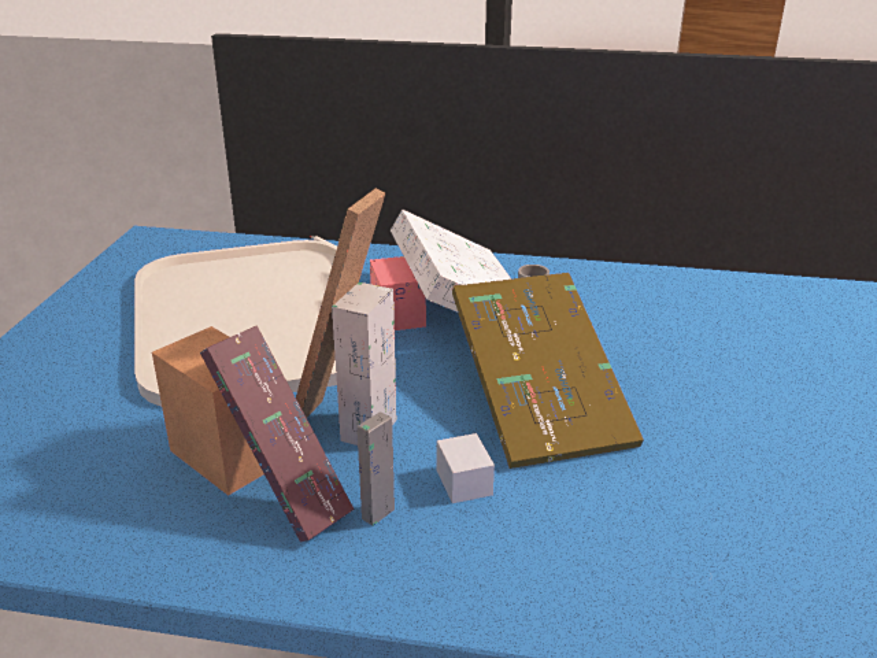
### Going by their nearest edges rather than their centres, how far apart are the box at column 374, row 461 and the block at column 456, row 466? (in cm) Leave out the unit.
4.6

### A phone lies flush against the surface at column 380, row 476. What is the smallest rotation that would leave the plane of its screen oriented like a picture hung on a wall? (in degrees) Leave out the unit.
0

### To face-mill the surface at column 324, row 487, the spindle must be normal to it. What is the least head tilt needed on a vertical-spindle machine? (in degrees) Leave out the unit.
50

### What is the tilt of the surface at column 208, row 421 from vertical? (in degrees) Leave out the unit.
0

